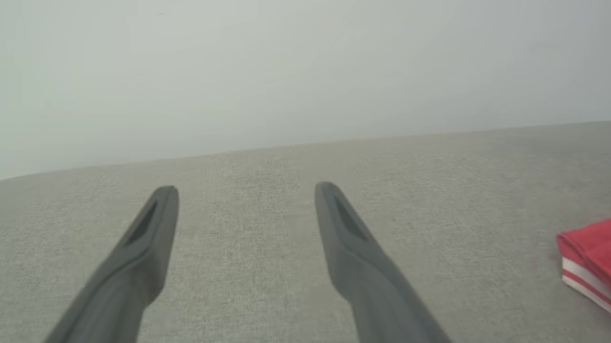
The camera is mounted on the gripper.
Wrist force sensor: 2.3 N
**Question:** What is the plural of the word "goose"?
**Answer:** The plural of "goose" is "geese".

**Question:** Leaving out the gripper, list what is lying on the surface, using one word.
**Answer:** Fabric

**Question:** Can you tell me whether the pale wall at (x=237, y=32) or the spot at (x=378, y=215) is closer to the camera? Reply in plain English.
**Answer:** The spot at (x=378, y=215).

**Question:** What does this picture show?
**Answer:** Two grey gripper fingers reach over a plain grey surface in front of a pale wall, with some folded red and white fabric at the right edge.

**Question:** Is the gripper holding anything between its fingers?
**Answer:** No, nothing.

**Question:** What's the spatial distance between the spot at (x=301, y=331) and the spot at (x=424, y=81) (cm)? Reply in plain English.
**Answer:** About 52.7 centimetres, straight-line.

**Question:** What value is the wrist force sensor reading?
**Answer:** The wrist force sensor reads 2.3 N.

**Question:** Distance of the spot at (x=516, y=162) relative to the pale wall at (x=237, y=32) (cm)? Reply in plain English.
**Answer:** About 41.6 centimetres.

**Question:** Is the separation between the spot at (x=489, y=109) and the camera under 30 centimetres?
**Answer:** no

